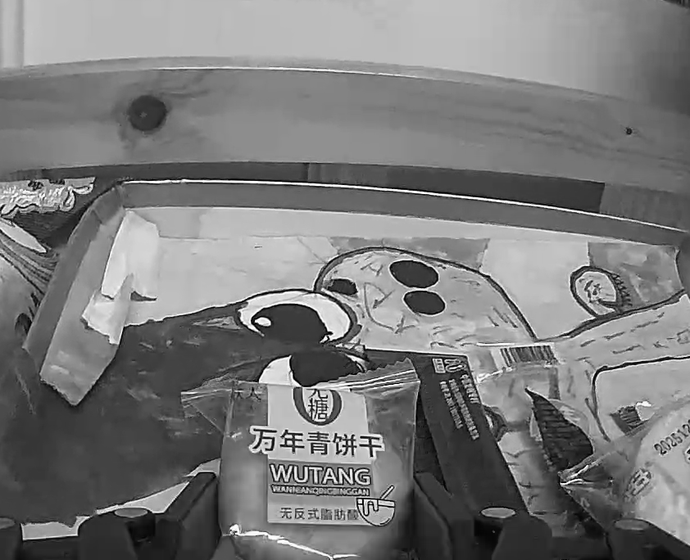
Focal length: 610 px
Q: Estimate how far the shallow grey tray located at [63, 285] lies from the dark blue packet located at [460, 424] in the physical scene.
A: 16.9 centimetres.
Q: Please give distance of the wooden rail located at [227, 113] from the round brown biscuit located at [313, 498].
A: 22.5 centimetres.
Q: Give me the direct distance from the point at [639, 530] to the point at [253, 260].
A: 24.9 centimetres.
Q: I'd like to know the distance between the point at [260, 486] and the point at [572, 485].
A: 13.1 centimetres.
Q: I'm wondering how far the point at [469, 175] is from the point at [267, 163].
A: 11.4 centimetres.
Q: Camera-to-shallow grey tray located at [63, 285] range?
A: 23.8 centimetres.
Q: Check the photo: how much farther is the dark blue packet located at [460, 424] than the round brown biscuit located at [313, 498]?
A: 8.1 centimetres.
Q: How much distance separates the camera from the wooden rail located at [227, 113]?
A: 30.1 centimetres.
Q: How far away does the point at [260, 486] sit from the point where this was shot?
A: 12.9 centimetres.
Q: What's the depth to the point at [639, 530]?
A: 8.8 centimetres.
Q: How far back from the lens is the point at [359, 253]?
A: 32.6 centimetres.
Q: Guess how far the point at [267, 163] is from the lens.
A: 31.8 centimetres.
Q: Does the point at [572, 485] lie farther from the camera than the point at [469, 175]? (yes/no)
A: No.
